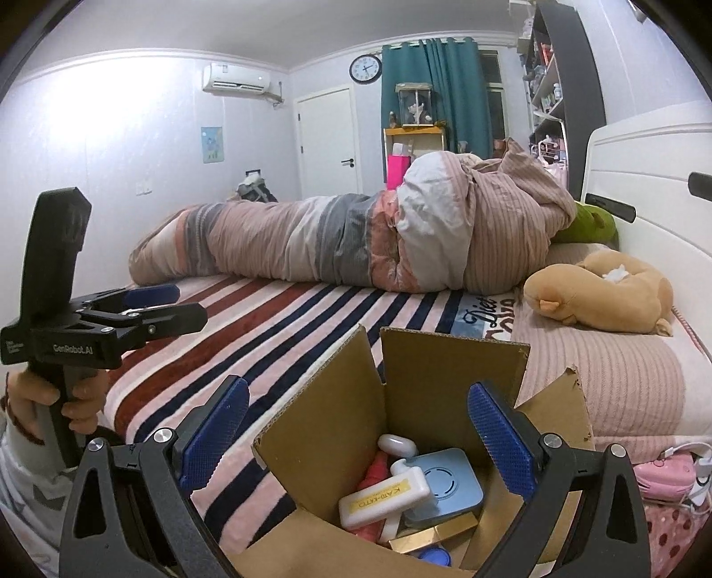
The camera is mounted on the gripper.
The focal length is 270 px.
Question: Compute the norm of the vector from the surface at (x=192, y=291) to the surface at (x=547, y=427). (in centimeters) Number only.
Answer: 96.7

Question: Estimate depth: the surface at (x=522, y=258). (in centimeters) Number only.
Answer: 53.0

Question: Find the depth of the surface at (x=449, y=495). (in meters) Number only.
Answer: 0.204

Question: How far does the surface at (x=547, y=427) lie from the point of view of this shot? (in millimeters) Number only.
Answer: 147

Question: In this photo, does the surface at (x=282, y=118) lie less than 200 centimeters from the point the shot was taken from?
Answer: Nope.

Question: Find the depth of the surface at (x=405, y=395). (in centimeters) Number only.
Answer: 25.9

